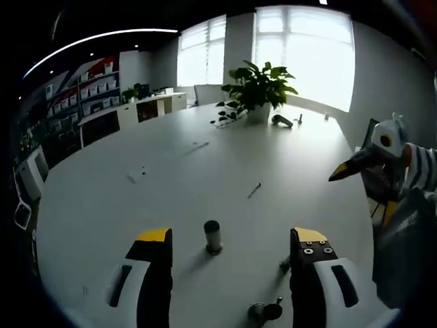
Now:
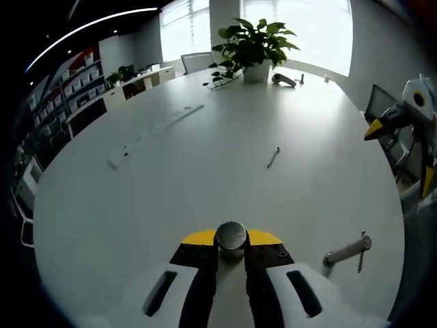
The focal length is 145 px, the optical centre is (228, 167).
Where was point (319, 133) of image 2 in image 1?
[299, 173]
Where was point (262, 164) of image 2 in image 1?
[246, 195]
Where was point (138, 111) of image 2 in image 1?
[152, 137]
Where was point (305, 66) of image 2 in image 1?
[308, 103]
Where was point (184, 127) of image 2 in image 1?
[191, 160]
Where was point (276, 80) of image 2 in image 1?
[276, 120]
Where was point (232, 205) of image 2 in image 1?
[219, 220]
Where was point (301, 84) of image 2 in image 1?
[299, 124]
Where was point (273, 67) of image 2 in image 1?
[274, 108]
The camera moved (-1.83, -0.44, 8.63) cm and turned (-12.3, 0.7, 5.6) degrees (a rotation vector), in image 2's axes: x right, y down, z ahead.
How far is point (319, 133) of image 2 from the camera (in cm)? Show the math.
In image 1: (299, 173)
Lens distortion: too large to triangulate
Estimated depth: about 28.7 cm
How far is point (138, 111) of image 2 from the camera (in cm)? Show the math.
In image 1: (152, 137)
Lens distortion: too large to triangulate
Estimated depth: about 42.7 cm
